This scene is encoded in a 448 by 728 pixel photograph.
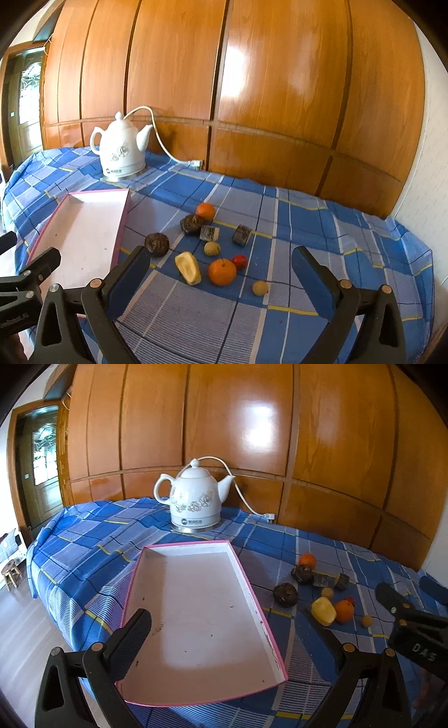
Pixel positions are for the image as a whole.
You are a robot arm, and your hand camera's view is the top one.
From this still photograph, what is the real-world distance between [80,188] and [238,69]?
1.890 feet

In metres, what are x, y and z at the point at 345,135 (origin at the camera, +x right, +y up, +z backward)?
(0.379, 0.183, -0.398)

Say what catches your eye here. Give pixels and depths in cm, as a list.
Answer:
- pink-rimmed tray (84,196): 33.1 cm
- orange (222,271): 22.5 cm

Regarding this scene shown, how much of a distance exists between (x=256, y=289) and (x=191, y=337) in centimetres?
11.6

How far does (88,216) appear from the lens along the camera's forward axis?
11.82 inches

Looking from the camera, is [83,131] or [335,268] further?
[83,131]

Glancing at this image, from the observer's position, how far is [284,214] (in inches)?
16.17

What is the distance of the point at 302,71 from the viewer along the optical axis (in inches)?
13.73

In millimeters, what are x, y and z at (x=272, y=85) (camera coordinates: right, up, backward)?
(147, 311, -397)

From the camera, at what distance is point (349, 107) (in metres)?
0.350

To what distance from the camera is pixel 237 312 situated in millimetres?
199

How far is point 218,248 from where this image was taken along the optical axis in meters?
0.281

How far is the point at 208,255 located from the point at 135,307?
152 mm

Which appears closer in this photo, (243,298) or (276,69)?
(243,298)

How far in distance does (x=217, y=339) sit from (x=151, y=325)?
3.35 inches

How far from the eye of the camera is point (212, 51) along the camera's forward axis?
382 millimetres

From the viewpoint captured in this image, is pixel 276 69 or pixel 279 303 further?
pixel 276 69

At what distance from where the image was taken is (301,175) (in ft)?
1.660
